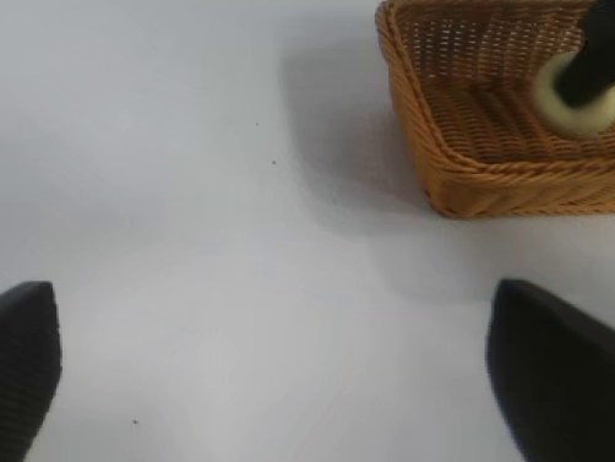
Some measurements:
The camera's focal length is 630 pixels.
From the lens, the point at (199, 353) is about 38 centimetres away.
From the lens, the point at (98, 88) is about 52 centimetres away.
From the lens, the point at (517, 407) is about 12 centimetres away.
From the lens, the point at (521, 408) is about 12 centimetres away.
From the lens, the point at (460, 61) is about 53 centimetres away.
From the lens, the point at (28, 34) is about 55 centimetres away.
